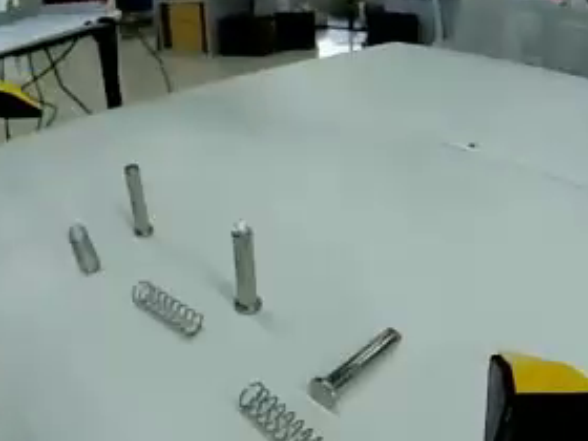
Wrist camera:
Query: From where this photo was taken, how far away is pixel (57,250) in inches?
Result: 11.7 inches.
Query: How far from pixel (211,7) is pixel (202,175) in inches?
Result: 175.4 inches.
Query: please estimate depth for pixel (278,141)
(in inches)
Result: 18.6 inches.
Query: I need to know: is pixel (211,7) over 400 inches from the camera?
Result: No.
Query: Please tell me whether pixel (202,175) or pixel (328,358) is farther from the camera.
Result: Pixel (202,175).
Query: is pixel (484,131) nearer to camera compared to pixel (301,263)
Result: No.
